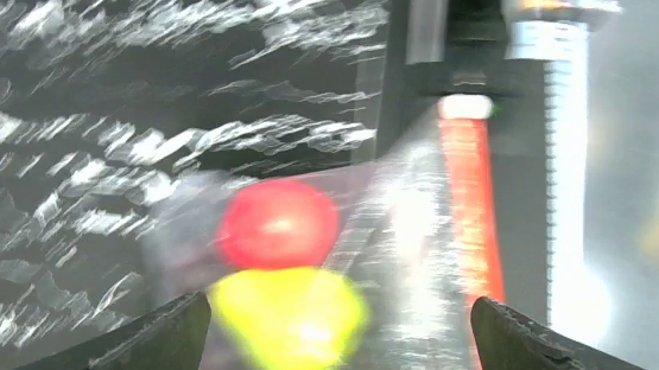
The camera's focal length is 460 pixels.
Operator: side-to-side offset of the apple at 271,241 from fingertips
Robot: 4.9cm to the left.
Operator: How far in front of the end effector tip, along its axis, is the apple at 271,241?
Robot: 12.2cm.
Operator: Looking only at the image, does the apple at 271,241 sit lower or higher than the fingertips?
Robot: Higher.
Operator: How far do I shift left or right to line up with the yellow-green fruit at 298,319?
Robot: 2.6cm to the left.
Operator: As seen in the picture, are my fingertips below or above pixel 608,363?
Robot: Above.
